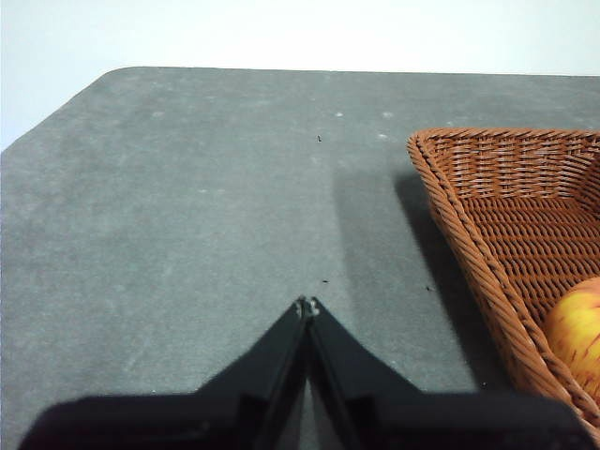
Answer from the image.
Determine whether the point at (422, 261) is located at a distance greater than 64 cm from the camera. No
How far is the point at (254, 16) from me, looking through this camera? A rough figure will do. About 68 cm
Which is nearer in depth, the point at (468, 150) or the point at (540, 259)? The point at (540, 259)
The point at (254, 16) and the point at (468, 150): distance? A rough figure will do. About 47 cm
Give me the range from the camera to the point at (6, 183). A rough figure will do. About 41 cm
